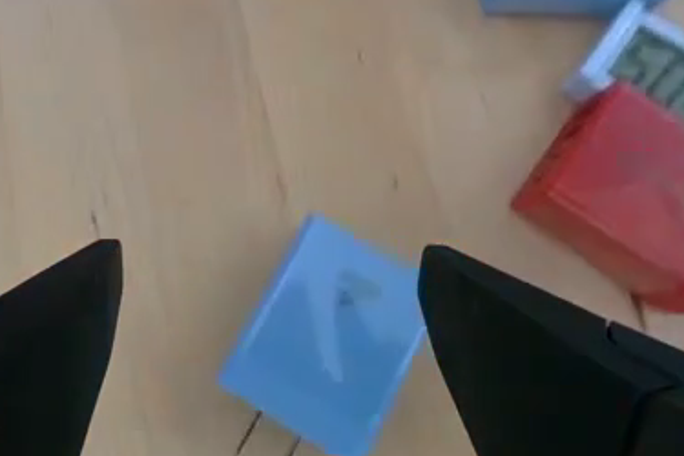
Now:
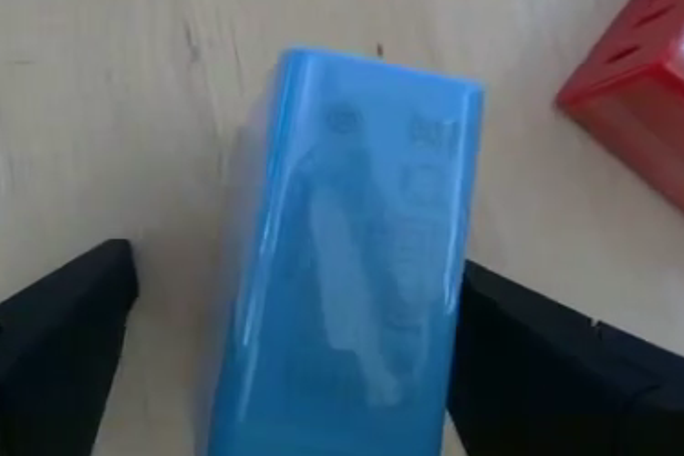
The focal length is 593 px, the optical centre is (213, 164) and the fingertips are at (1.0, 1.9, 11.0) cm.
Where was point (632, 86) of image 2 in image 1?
[543, 202]
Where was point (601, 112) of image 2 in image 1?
[535, 214]
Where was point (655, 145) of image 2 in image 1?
[572, 235]
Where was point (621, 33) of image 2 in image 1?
[545, 163]
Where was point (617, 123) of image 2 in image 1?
[546, 220]
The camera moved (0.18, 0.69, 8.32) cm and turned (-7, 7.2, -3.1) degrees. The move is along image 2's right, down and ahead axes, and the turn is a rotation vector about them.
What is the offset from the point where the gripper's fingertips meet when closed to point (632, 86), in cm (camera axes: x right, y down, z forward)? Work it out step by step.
Same point in image 1: (543, 202)
Lens distortion: small
With the camera's turn undone = (543, 202) rotated by (7, -7.2, 3.1) degrees = (450, 144)
Parallax in x = 450 − 632 = -182 px
Pixels from centre = 450 − 213 = 237 px
Depth = (focal length × move right − pixels from centre × move ahead) ÷ parallax = (593 × 0.18 − 237 × 8.32) ÷ (-182) = (106.74 − 1971.84) ÷ (-182) = -1865.1 ÷ (-182) = 10.2 cm
Right of the camera = (x − centre x) × depth ÷ focal length = (632 − 213) × 10.2 ÷ 593 = 7.2 cm
Down from the camera = (y − centre y) × depth ÷ focal length = (86 − 164) × 10.2 ÷ 593 = -1.3 cm
Offset = (right, down, depth) − fingertips = (7.2, -1.3, 10.2) − (1.0, 1.9, 11.0) = (6.2, -3.2, -0.8) cm
Between the fingers? no
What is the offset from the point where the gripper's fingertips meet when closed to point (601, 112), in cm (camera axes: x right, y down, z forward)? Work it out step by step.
Same point in image 1: (535, 214)
Lens distortion: small
With the camera's turn undone = (535, 214) rotated by (7, -7.2, 3.1) degrees = (442, 155)
Parallax in x = 442 − 601 = -159 px
Pixels from centre = 442 − 213 = 229 px
Depth = (focal length × move right − pixels from centre × move ahead) ÷ parallax = (593 × 0.18 − 229 × 8.32) ÷ (-159) = (106.74 − 1905.28) ÷ (-159) = -1798.54 ÷ (-159) = 11.3 cm
Right of the camera = (x − centre x) × depth ÷ focal length = (601 − 213) × 11.3 ÷ 593 = 7.4 cm
Down from the camera = (y − centre y) × depth ÷ focal length = (112 − 164) × 11.3 ÷ 593 = -1.0 cm
Offset = (right, down, depth) − fingertips = (7.4, -1.0, 11.3) − (1.0, 1.9, 11.0) = (6.4, -2.9, 0.3) cm
Between the fingers? no
